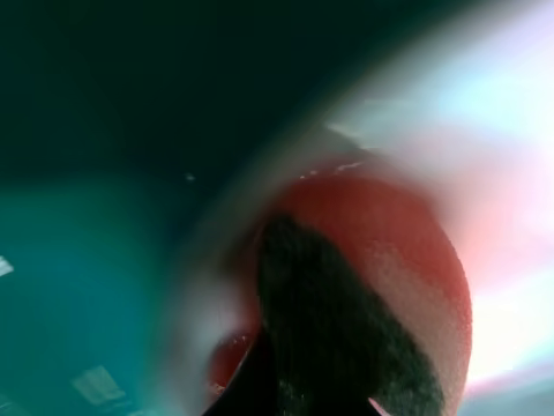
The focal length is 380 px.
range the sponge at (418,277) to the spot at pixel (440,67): 4.8 cm
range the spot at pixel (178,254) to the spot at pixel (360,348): 4.8 cm
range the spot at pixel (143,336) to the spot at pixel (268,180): 5.8 cm
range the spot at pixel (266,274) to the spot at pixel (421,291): 3.8 cm
